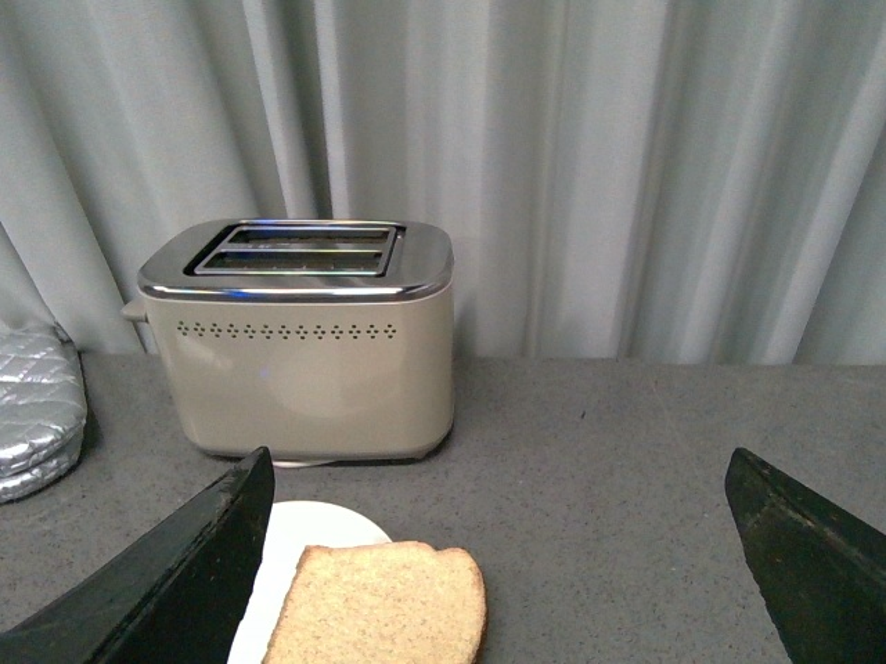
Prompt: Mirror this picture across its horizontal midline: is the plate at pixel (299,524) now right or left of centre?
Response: Left.

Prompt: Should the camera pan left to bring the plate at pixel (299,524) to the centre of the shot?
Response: Yes.

